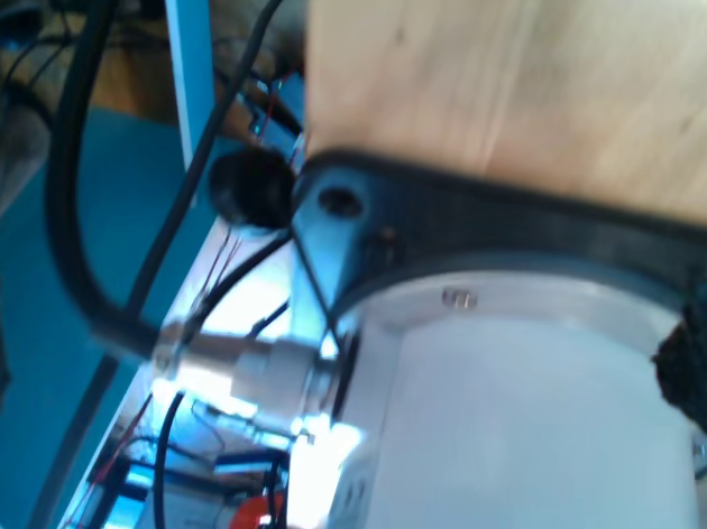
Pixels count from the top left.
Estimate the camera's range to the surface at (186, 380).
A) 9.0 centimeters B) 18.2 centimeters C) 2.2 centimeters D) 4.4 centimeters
B
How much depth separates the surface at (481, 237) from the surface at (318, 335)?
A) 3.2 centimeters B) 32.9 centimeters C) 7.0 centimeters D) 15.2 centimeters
A
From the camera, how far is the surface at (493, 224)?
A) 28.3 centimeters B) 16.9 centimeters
B
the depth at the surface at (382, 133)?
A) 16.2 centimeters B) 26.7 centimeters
A
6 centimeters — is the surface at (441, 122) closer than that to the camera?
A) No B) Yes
A
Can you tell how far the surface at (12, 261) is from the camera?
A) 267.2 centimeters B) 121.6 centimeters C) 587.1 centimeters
B
